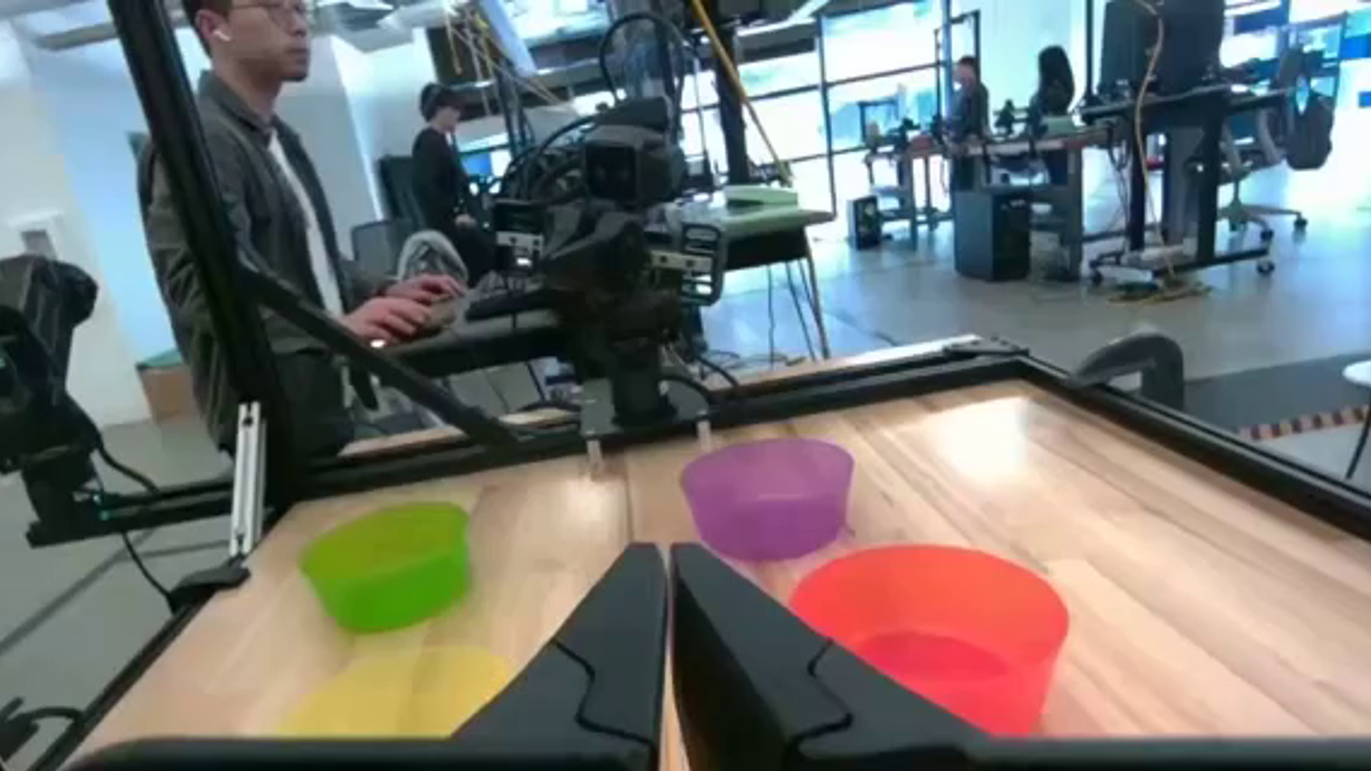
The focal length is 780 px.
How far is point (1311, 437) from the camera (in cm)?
245.5
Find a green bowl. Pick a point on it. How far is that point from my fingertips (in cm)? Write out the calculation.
Where the fingertips would meet: at (675, 572), depth ≈ 10.9 cm
Green bowl: at (372, 579), depth ≈ 49.9 cm
Forward = object depth - fingertip depth = 49.9 - 10.9 = 39.0 cm
Right of the fingertips ≈ -15.6 cm
Down from the fingertips ≈ 7.1 cm
Total distance = √(forward² + right² + down²) = √(39.0² + (-15.6)² + 7.1²) = 42.6 cm
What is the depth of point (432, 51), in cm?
516.0
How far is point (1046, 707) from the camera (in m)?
0.346
